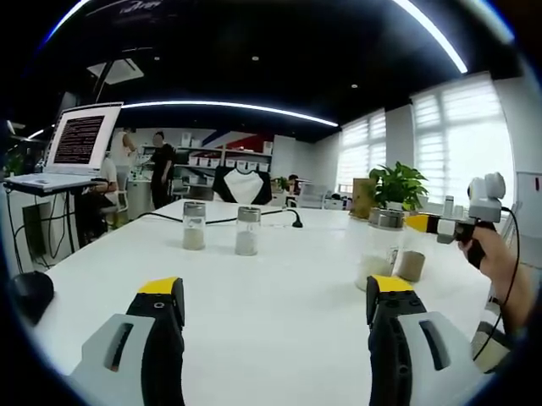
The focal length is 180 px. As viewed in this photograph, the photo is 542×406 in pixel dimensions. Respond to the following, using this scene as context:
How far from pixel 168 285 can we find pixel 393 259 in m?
0.255

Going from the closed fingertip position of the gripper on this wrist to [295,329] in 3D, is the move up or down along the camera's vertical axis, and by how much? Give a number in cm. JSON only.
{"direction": "down", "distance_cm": 7.4}

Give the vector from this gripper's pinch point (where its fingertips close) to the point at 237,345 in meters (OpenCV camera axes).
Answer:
(-0.031, 0.070, -0.014)

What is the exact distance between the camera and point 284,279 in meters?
0.244

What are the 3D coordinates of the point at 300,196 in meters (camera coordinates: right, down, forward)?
(0.338, -0.071, 2.614)

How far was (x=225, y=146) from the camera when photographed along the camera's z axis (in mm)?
4710

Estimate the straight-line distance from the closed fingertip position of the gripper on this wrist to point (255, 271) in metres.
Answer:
0.153

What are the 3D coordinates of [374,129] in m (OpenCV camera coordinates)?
(1.894, -1.393, 2.890)

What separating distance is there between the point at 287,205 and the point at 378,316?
2.864 meters

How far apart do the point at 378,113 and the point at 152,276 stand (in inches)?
148.39

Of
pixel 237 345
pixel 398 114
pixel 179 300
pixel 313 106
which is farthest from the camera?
pixel 313 106

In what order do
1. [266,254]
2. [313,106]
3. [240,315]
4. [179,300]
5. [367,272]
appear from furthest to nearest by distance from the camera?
[313,106]
[266,254]
[367,272]
[240,315]
[179,300]

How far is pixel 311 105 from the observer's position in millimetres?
3322

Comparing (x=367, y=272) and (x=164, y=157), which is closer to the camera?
(x=367, y=272)

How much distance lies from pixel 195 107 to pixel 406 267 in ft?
16.418

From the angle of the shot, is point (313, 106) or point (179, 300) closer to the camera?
point (179, 300)

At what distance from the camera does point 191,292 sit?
0.175 meters

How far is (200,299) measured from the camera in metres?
0.166

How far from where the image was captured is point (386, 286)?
84mm

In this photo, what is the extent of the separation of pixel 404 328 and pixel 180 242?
381mm

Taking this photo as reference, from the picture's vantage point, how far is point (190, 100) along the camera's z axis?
3057mm

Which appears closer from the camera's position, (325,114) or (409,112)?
(409,112)

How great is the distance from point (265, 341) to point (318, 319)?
65 mm

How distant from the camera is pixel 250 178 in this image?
1374 mm

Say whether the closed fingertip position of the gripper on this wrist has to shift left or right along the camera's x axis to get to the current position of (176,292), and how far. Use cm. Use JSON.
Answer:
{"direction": "left", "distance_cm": 6.0}

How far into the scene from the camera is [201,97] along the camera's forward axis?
3.176 m

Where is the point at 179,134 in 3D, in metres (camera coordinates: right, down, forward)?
(-2.800, -1.918, 4.328)
